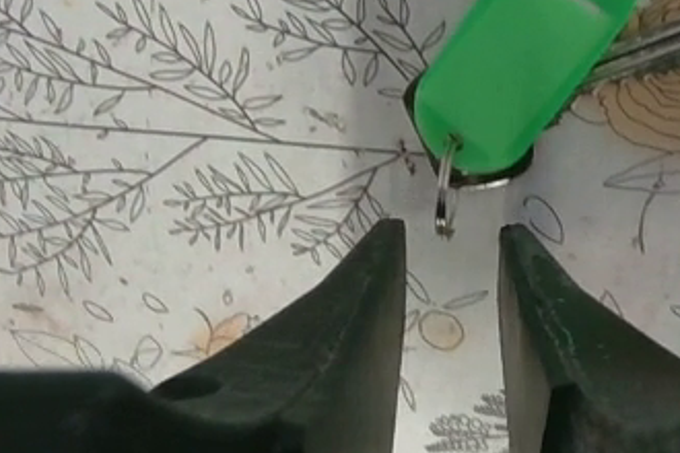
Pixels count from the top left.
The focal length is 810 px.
> Test item: indicate whether the green key tag at (545, 19) is located left or right of the gripper.
That's right.
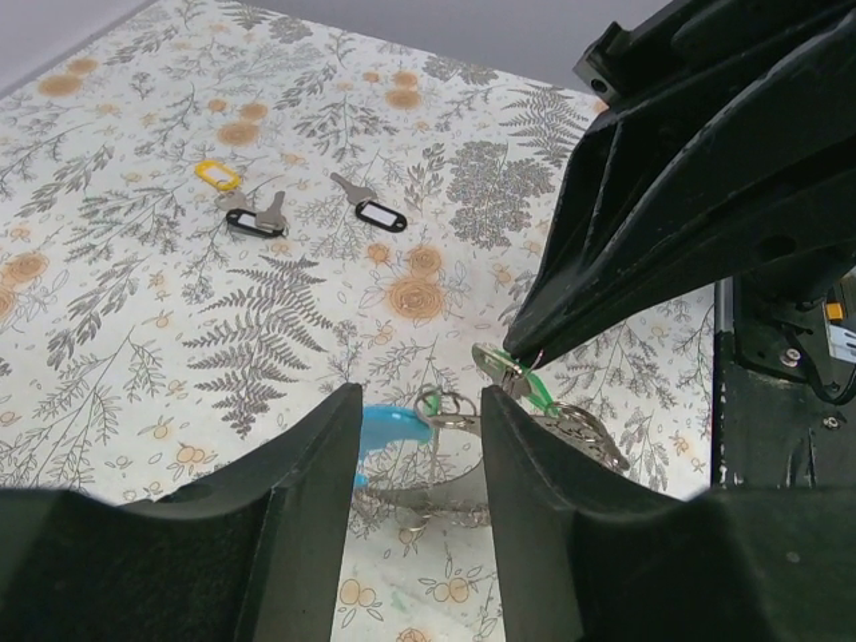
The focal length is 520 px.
> Test item: indicate whether the yellow tag at (211, 173) is located left or right of the gripper.
That's left.
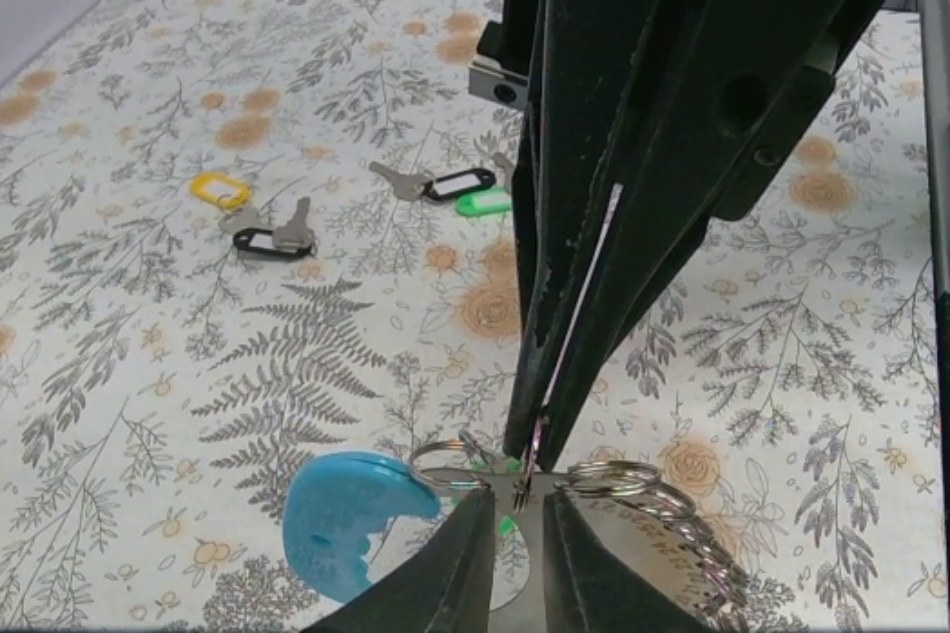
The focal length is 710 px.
> Test item: indicate whether the yellow tag at (220, 189) is located left or right of the gripper.
That's left.
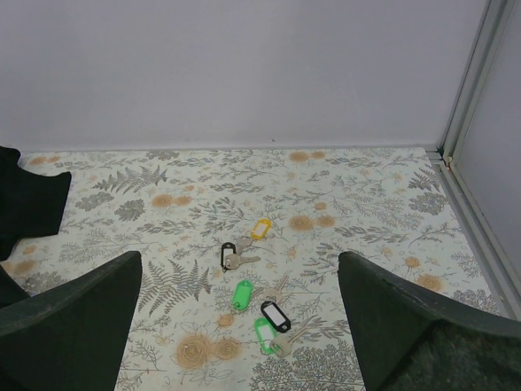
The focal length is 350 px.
> Test item: indicate whether the black tag at (271, 312) is located left or right of the gripper.
That's right.
